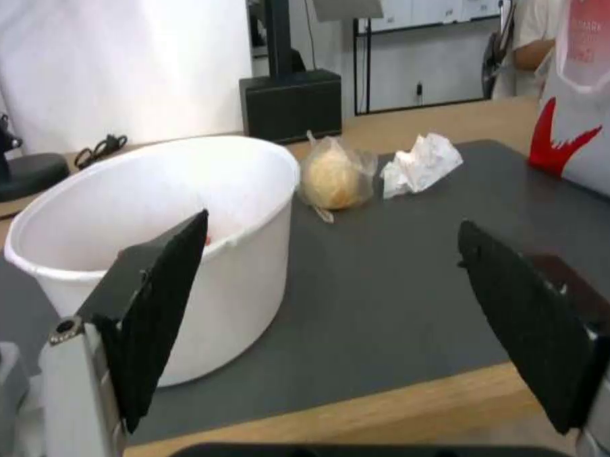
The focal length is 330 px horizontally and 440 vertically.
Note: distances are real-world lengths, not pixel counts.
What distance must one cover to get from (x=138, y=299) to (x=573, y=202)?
1.613 feet

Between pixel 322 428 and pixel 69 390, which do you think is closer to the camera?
pixel 69 390

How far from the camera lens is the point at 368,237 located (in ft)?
1.242

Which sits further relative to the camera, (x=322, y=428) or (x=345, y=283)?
(x=345, y=283)

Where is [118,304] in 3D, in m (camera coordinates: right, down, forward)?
(-0.046, 0.014, 0.080)

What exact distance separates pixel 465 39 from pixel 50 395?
372.4 cm

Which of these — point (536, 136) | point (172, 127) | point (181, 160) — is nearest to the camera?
point (181, 160)

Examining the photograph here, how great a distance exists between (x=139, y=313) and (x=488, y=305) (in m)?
0.106

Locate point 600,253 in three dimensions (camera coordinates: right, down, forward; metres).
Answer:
(0.293, 0.018, 0.319)

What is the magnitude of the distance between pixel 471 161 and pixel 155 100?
66.7 centimetres

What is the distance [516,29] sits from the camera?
6.288 feet

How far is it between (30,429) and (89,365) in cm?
2.2

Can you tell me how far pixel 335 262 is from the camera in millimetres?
348

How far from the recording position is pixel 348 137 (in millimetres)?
675

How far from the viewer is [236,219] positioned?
1.235 ft

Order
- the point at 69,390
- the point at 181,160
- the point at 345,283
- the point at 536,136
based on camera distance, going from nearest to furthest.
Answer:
the point at 69,390
the point at 345,283
the point at 181,160
the point at 536,136

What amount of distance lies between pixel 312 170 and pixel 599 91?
0.308 metres

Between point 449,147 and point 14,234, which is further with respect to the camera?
point 449,147

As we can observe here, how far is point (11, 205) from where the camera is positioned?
1.763 feet

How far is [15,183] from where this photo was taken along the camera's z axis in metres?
0.559

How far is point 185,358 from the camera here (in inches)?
9.36

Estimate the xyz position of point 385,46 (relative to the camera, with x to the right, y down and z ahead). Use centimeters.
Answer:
(74.9, -127.3, 303.0)

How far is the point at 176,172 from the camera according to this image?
1.248 ft
